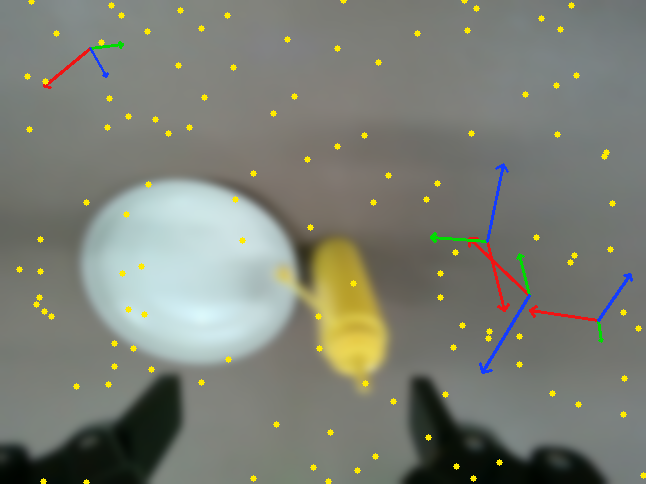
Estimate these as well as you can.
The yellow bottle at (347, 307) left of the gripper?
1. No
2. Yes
1. No
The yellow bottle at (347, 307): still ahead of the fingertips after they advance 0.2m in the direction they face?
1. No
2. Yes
1. No
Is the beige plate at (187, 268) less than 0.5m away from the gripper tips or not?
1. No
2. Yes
2. Yes
